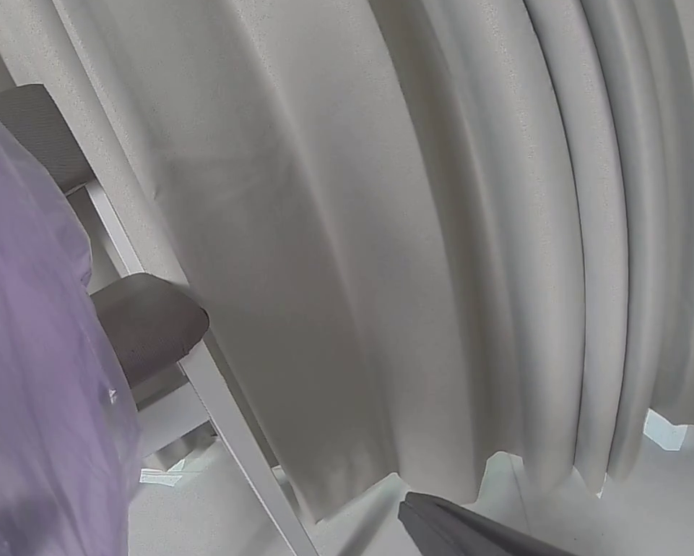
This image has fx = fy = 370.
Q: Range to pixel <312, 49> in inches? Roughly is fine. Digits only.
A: 12
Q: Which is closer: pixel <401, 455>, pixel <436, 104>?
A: pixel <436, 104>
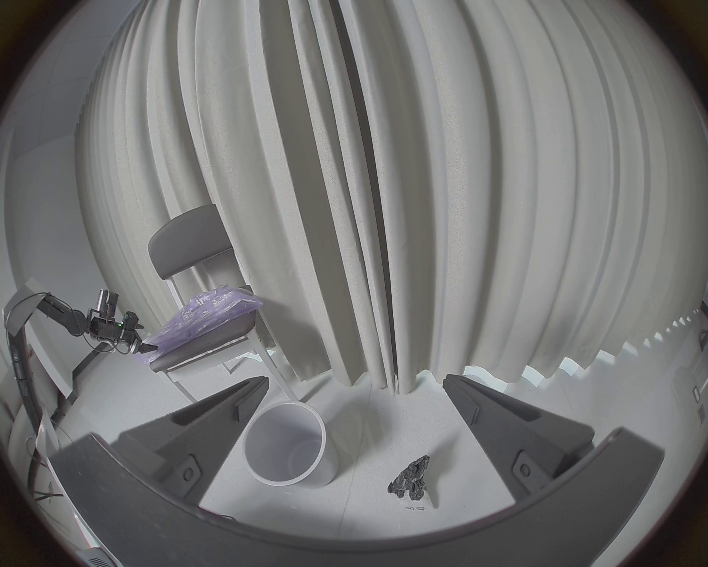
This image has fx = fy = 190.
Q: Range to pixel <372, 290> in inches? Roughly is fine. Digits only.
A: 17
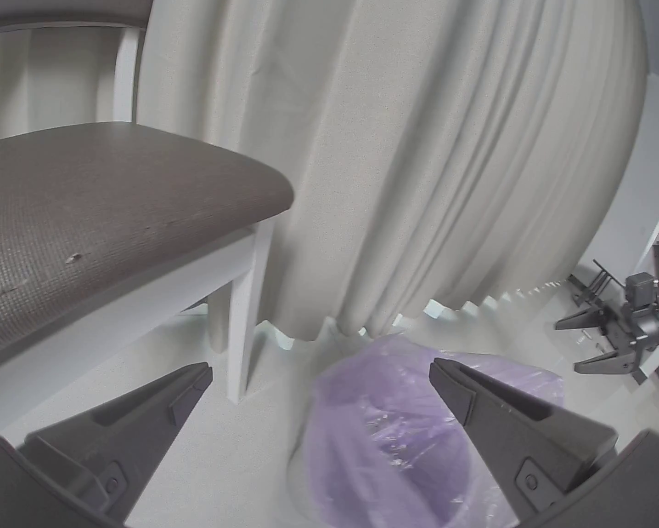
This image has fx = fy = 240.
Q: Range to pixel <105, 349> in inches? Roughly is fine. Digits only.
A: 4
